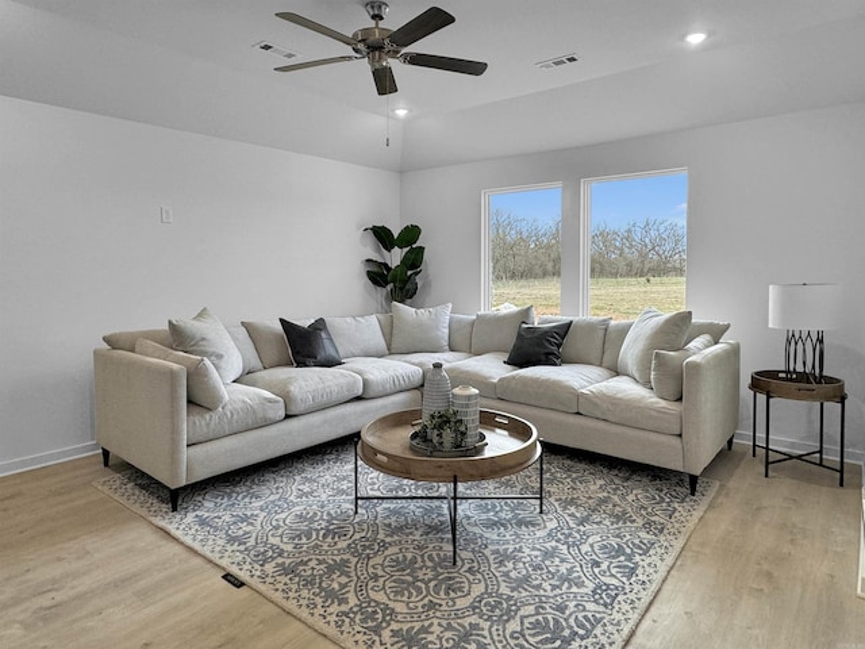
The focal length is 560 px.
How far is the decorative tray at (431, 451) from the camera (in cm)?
267.1
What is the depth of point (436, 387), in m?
2.91
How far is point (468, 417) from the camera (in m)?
2.77
